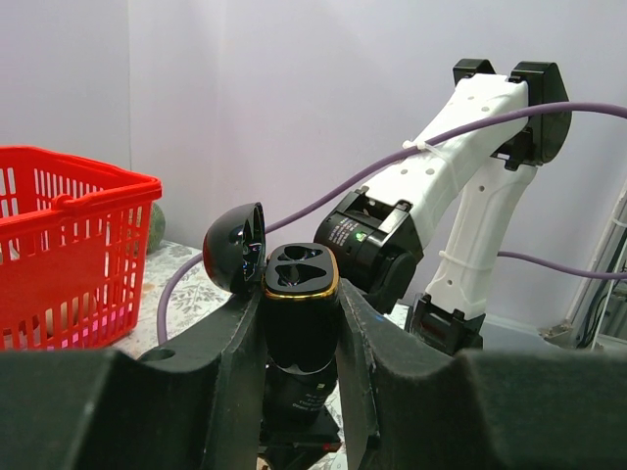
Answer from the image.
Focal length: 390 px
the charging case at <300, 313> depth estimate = 12.0 centimetres
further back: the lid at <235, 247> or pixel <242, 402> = the lid at <235, 247>
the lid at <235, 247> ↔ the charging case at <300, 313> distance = 2.9 centimetres
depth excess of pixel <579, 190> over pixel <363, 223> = 35.9 centimetres
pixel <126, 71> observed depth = 88.8 centimetres
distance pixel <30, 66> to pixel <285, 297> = 82.5 centimetres
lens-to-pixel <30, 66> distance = 69.0 centimetres
